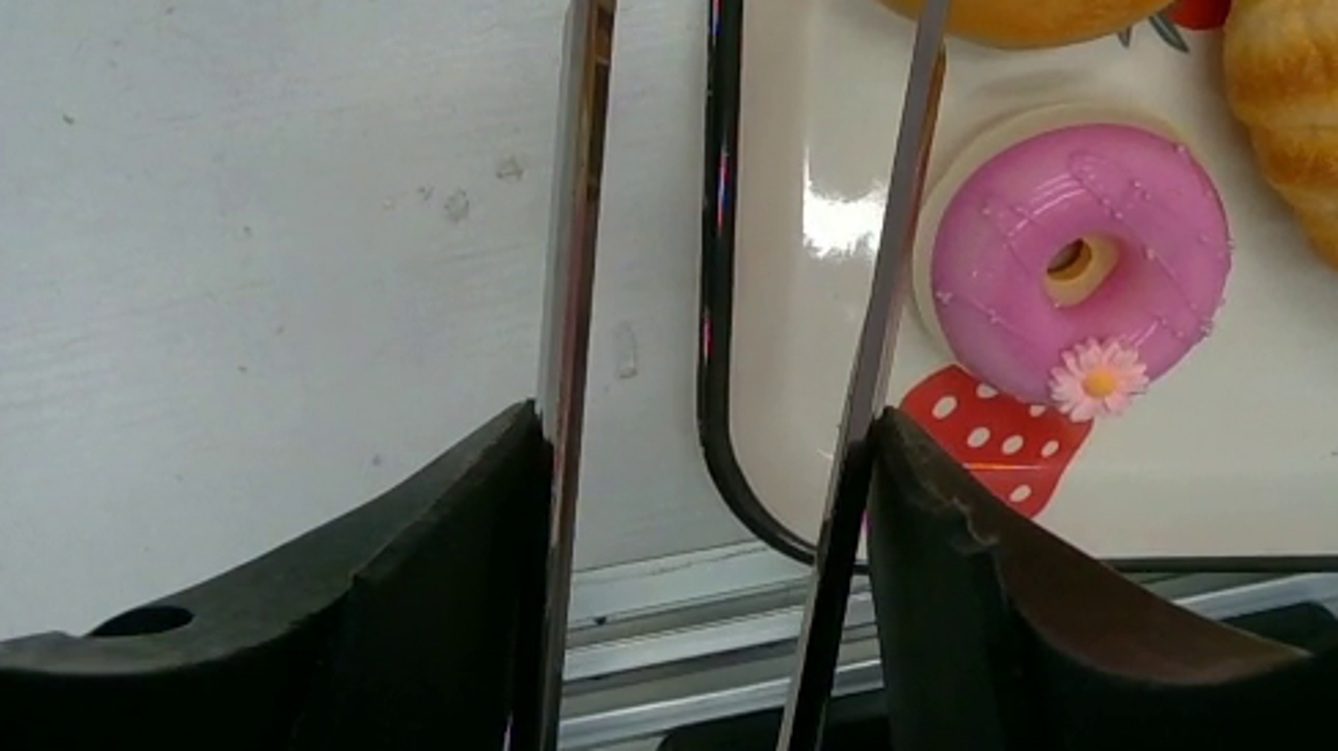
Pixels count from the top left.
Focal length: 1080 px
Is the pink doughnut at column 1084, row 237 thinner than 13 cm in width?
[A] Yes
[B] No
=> A
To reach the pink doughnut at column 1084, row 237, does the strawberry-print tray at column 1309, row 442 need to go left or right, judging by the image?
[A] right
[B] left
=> B
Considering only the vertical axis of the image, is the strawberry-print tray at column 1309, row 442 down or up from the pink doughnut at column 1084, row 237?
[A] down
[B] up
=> A
